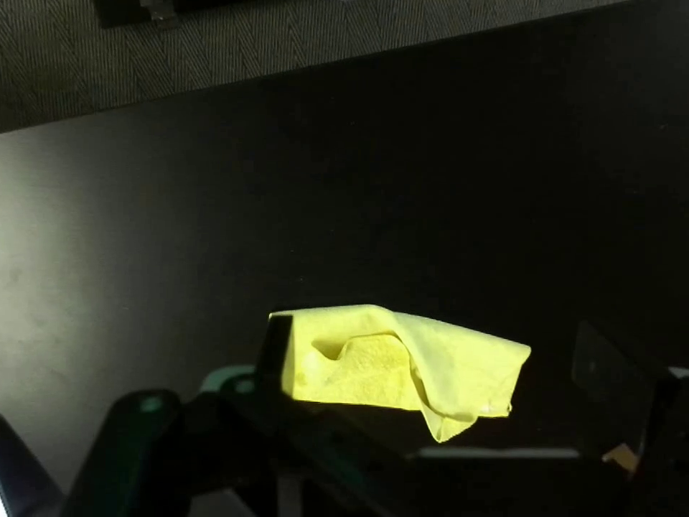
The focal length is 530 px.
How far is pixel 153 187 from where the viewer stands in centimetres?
59.6

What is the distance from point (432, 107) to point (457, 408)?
1.351 ft

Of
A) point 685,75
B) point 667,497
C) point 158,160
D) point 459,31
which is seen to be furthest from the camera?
point 459,31

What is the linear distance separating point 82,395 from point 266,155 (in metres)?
0.386

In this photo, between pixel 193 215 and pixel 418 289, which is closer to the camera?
pixel 193 215

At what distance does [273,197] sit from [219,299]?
0.146 meters

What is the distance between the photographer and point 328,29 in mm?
1358

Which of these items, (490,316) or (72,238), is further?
(490,316)

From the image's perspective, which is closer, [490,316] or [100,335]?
[100,335]

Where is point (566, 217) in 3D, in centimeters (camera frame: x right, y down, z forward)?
(29.1, -5.3, 69.5)

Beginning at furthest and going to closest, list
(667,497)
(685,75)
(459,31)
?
1. (459,31)
2. (685,75)
3. (667,497)

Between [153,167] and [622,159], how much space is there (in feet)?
1.895

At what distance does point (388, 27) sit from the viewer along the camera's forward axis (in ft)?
4.540

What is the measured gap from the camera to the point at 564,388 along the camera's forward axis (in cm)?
78.6

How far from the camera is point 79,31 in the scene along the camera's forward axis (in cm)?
126.2

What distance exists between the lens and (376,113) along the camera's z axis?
1.999 ft

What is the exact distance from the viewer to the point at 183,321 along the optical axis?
0.655m

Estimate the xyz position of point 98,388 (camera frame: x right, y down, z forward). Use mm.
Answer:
(-313, 165, 666)

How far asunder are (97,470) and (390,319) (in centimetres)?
60.7

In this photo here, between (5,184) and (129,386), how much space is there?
0.282 metres

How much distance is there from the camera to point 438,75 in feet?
1.991

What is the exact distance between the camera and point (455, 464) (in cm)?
9.5

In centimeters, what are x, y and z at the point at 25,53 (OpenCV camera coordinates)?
(-76.8, -49.4, 125.9)
